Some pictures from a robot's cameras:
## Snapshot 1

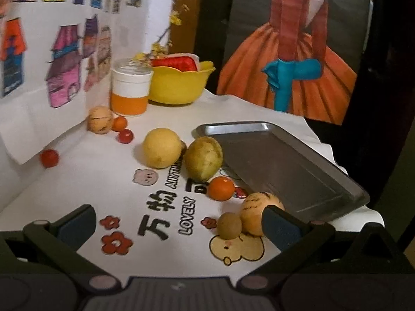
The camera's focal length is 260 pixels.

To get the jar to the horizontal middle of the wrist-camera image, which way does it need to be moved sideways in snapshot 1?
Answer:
Right
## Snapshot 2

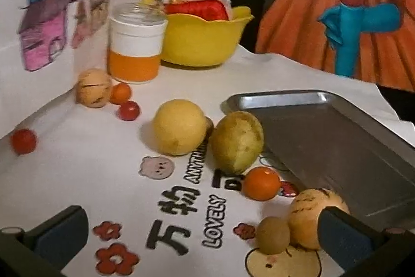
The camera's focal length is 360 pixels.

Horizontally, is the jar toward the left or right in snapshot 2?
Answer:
Left
